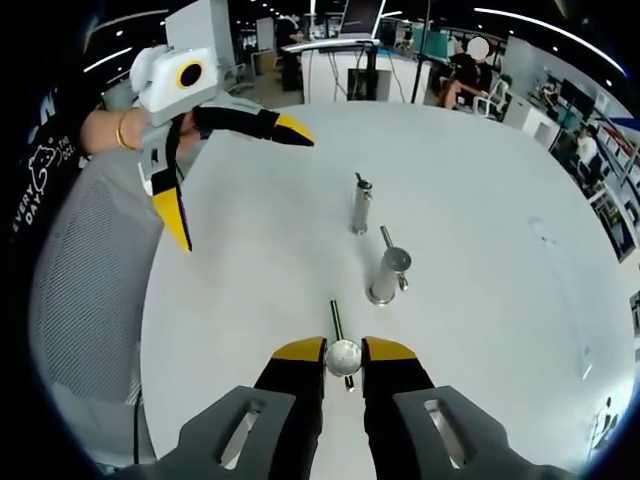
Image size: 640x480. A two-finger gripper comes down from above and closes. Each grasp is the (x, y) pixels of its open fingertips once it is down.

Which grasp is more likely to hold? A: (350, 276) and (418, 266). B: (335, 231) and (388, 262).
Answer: A

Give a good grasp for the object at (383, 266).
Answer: [[367, 256], [414, 308]]

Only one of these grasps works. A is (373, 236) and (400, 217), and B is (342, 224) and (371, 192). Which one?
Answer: B

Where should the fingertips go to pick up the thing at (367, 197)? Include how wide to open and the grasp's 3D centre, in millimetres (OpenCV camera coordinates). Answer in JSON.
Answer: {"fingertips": [[342, 217], [381, 203]], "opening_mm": 43, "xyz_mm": [27, -32, 199]}

